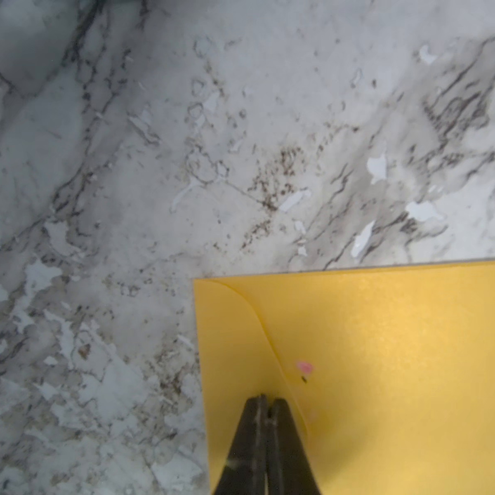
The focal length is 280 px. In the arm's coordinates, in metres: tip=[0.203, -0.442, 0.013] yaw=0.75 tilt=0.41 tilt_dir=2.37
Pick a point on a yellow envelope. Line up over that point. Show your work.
Yellow envelope: pixel (398, 364)
Where the gripper would land: (263, 409)
Error right in the picture ≈ 0.044 m
Error up in the picture ≈ 0.018 m
Picture right, in the arm's axes = (cos(yaw), sin(yaw)) = (cos(0.75), sin(0.75)) = (0.732, 0.682)
Picture up, in the arm's axes = (-sin(yaw), cos(yaw)) = (-0.682, 0.732)
Move = error right * picture right + error up * picture up = 0.044 * (0.732, 0.682) + 0.018 * (-0.682, 0.732) = (0.020, 0.043) m
Goal = tip + move = (0.203, -0.442) + (0.020, 0.043) = (0.223, -0.399) m
Distance to move = sqrt(0.020^2 + 0.043^2) = 0.047 m
Lined up before moving (within 0.02 m)? 0.047 >= 0.02, so no
